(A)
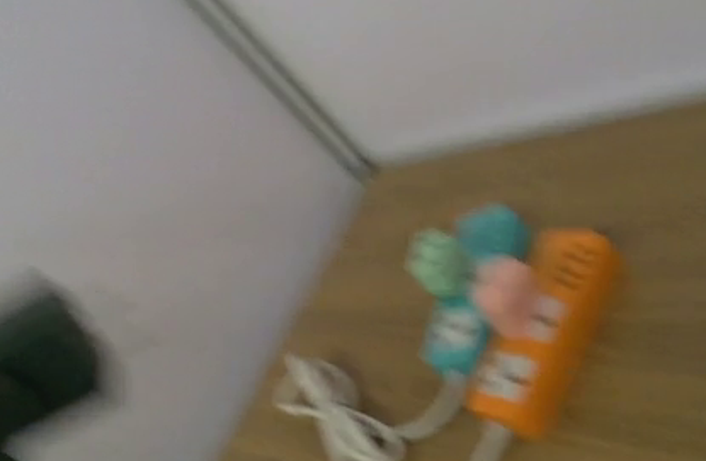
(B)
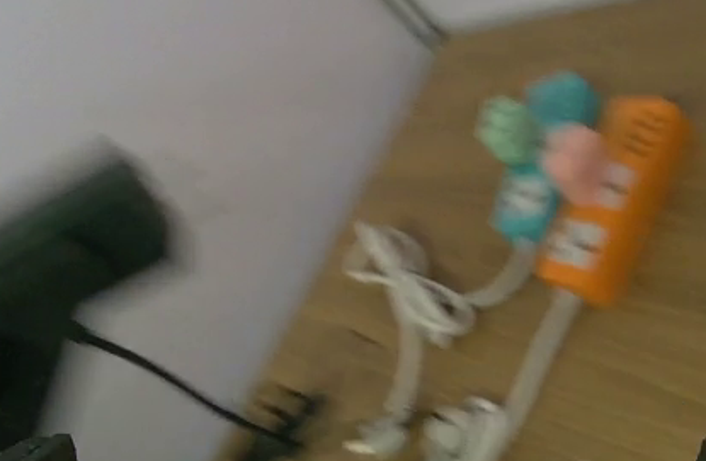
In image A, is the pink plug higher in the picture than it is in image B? No
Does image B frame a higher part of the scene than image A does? No
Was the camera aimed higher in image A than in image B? Yes
